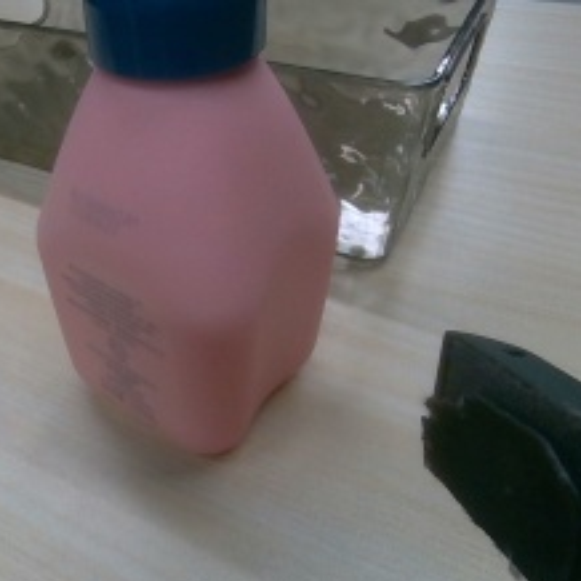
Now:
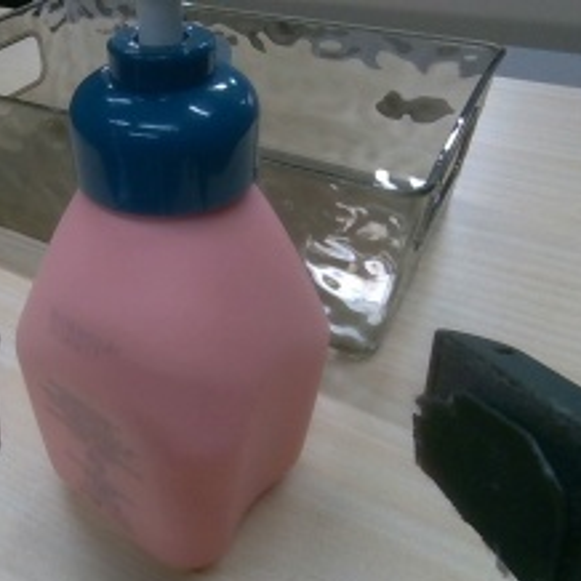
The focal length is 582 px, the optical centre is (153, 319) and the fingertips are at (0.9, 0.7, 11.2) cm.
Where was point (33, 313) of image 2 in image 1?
[54, 197]
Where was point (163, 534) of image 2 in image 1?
[184, 415]
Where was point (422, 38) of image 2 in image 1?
out of view
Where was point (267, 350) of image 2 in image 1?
[279, 222]
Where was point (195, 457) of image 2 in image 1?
[214, 325]
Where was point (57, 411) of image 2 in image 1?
[78, 301]
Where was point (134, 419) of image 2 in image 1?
[154, 291]
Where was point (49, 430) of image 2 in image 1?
[70, 325]
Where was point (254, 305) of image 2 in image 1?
[265, 174]
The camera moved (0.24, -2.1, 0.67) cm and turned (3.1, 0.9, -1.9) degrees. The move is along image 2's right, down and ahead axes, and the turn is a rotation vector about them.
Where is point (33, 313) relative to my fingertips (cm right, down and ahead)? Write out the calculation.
Same point in image 1: (54, 197)
Lens distortion: small
Without the rotation = (54, 197) rotated by (-3.1, -0.9, 1.9) degrees = (49, 226)
Disparity in y = 226 - 313 = -87 px
Pixels from centre = 226 - 319 = -93 px
Depth = (focal length · move down - pixels from centre · move ahead) / disparity = (582 · (-2.1) - (-93) · 0.67) / (-87) = (-1222.2 - (-62.31)) / (-87) = -1159.89 / (-87) = 13.3 cm
Right of the camera = (x - centre x) · depth / focal length = (33 - 153) · 13.3 / 582 = -2.7 cm
Down from the camera = (y - centre y) · depth / focal length = (313 - 319) · 13.3 / 582 = -0.1 cm
Offset = (right, down, depth) - fingertips = (-2.7, -0.1, 13.3) - (0.9, 0.7, 11.2) = (-3.6, -0.8, 2.1) cm
Between the fingers? no
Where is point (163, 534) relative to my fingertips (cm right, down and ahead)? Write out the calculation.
Same point in image 1: (184, 415)
Lens distortion: small
Without the rotation = (184, 415) rotated by (-3.1, -0.9, 1.9) degrees = (171, 448)
Disparity in y = 448 - 534 = -86 px
Pixels from centre = 448 - 319 = 129 px
Depth = (focal length · move down - pixels from centre · move ahead) / disparity = (582 · (-2.1) - 129 · 0.67) / (-86) = (-1222.2 - 86.43) / (-86) = -1308.63 / (-86) = 15.2 cm
Right of the camera = (x - centre x) · depth / focal length = (163 - 153) · 15.2 / 582 = 0.3 cm
Down from the camera = (y - centre y) · depth / focal length = (534 - 319) · 15.2 / 582 = 5.6 cm
Offset = (right, down, depth) - fingertips = (0.3, 5.6, 15.2) - (0.9, 0.7, 11.2) = (-0.6, 4.9, 4.0) cm
Between the fingers? no
